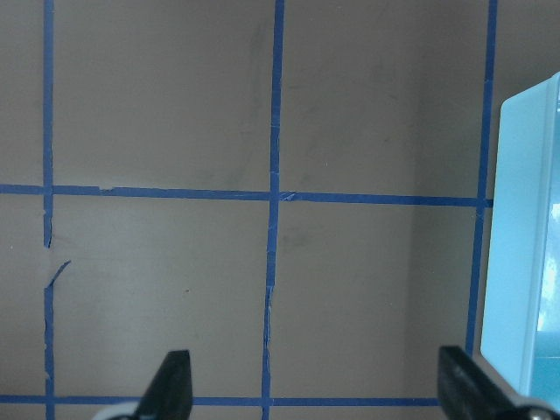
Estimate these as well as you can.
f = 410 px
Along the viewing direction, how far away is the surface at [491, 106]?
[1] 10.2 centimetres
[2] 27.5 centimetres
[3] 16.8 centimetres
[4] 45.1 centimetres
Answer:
4
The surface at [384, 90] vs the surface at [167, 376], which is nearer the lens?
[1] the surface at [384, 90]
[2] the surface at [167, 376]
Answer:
2
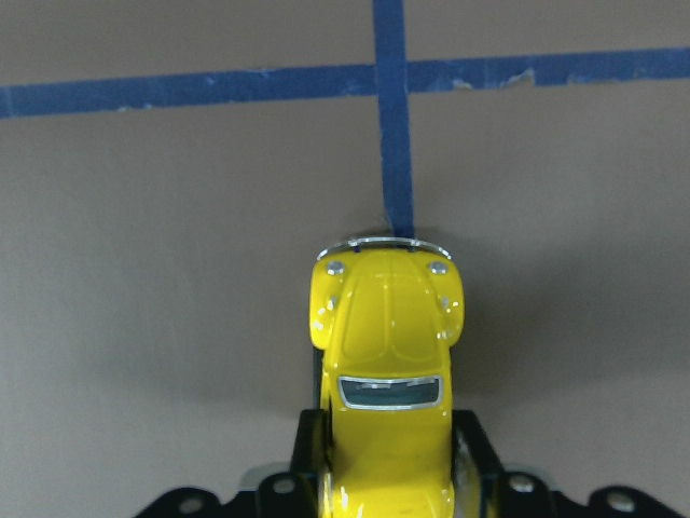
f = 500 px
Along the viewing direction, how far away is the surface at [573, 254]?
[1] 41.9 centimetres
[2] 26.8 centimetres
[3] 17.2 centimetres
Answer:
3
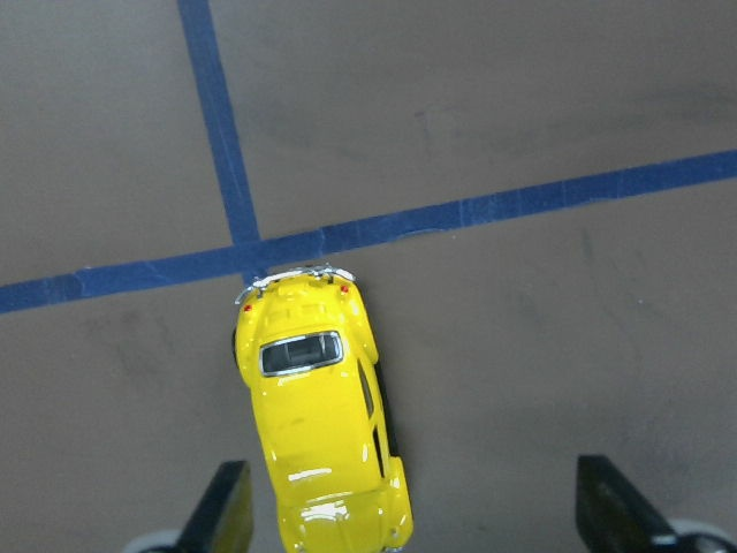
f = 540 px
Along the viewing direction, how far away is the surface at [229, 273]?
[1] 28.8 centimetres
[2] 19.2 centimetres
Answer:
2
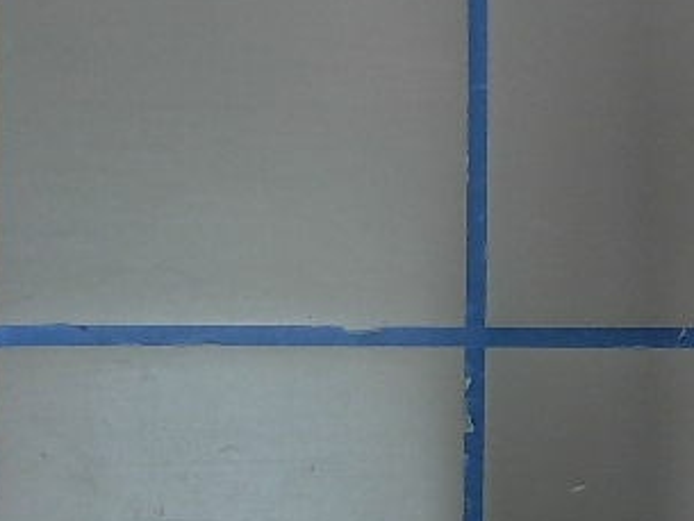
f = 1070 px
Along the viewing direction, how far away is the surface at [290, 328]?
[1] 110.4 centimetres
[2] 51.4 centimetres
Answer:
2
